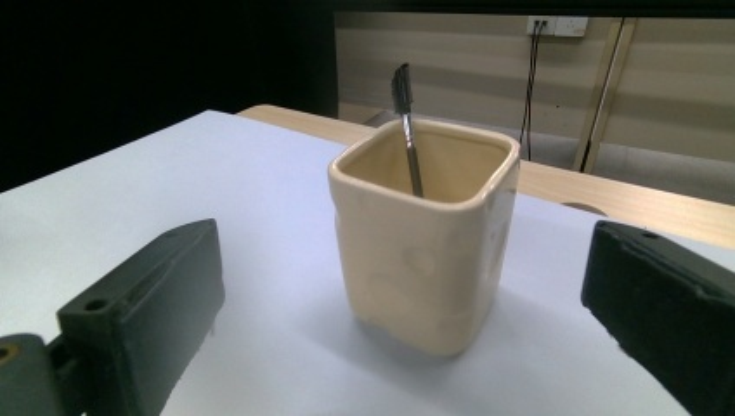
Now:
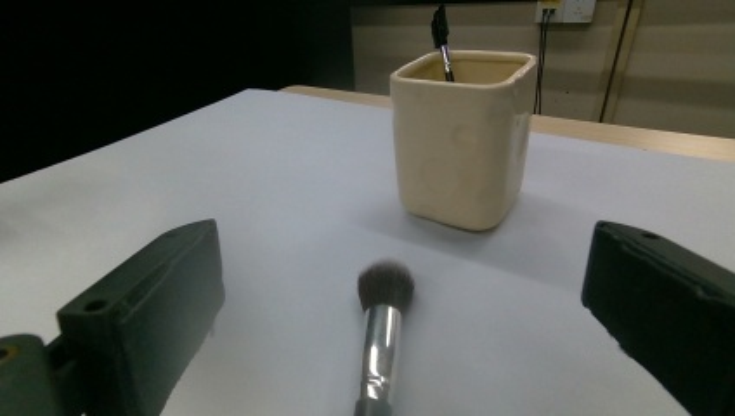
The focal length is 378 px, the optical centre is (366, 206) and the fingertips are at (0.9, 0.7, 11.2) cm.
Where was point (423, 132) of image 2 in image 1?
[370, 244]
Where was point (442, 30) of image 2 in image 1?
[406, 97]
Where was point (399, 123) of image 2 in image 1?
[342, 229]
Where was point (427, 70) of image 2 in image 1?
[385, 144]
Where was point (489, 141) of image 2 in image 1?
[453, 268]
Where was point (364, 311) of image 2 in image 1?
out of view
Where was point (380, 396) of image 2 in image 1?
out of view
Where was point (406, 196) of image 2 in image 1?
[354, 303]
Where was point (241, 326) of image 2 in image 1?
out of view
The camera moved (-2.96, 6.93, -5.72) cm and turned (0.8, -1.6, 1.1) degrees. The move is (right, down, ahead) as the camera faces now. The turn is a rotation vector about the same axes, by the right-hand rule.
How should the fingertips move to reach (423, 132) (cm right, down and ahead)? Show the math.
In image 1: (370, 244)
Lens distortion: small
With the camera's turn undone = (370, 244) rotated by (-0.8, 1.6, -1.1) degrees = (381, 249)
Disparity in y = 249 - 132 = 117 px
Pixels from centre = 249 - 206 = 43 px
Depth = (focal length * move down - pixels from centre * move ahead) / disparity = (378 * 6.93 - 43 * (-5.72)) / 117 = (2619.54 - (-245.96)) / 117 = 2865.5 / 117 = 24.5 cm
Right of the camera = (x - centre x) * depth / focal length = (423 - 366) * 24.5 / 378 = 3.7 cm
Down from the camera = (y - centre y) * depth / focal length = (132 - 206) * 24.5 / 378 = -4.8 cm
From the fingertips = (right, down, depth) - fingertips = (3.7, -4.8, 24.5) - (0.9, 0.7, 11.2) = (2.8, -5.5, 13.3) cm
Between the fingers? no
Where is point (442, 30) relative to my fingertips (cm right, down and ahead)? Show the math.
In image 1: (406, 97)
Lens distortion: small
With the camera's turn undone = (406, 97) rotated by (-0.8, 1.6, -1.1) degrees = (414, 102)
Disparity in y = 102 - 30 = 72 px
Pixels from centre = 102 - 206 = -104 px
Depth = (focal length * move down - pixels from centre * move ahead) / disparity = (378 * 6.93 - (-104) * (-5.72)) / 72 = (2619.54 - 594.88) / 72 = 2024.66 / 72 = 28.1 cm
Right of the camera = (x - centre x) * depth / focal length = (442 - 366) * 28.1 / 378 = 5.6 cm
Down from the camera = (y - centre y) * depth / focal length = (30 - 206) * 28.1 / 378 = -13.1 cm
From the fingertips = (right, down, depth) - fingertips = (5.6, -13.1, 28.1) - (0.9, 0.7, 11.2) = (4.7, -13.8, 16.9) cm
Between the fingers? no
